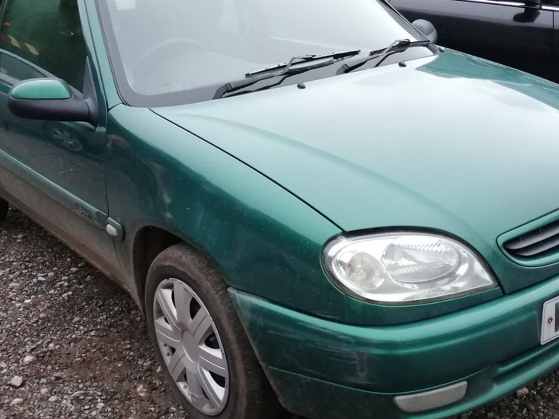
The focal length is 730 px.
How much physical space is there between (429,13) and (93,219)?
273 centimetres

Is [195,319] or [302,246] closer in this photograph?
[302,246]

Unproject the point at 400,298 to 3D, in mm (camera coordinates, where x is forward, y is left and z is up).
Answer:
(1900, -313, -231)

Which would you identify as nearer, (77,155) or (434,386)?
(434,386)

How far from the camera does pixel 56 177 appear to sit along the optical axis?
303 cm

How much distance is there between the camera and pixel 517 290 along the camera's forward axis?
1.98m

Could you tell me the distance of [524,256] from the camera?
6.59 ft

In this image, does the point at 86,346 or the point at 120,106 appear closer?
the point at 120,106

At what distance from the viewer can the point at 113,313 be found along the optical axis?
11.1ft

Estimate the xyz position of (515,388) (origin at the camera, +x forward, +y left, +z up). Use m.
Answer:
(2.05, -0.66, -0.50)

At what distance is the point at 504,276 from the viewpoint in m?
1.96

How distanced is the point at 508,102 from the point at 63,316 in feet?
7.07

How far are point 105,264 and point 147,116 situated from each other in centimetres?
71

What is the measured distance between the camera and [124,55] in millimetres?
2719

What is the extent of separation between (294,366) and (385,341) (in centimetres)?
30

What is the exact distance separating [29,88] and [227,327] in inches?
47.6

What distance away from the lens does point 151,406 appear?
106 inches

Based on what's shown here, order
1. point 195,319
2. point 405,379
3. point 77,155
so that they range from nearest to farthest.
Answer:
1. point 405,379
2. point 195,319
3. point 77,155

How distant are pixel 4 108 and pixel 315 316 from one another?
2.14 meters

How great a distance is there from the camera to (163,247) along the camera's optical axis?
8.40 ft

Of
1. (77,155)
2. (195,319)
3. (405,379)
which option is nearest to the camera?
(405,379)

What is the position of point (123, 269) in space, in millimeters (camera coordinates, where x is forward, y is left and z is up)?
(2741, 579, -225)

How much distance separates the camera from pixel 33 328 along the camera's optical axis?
3320mm
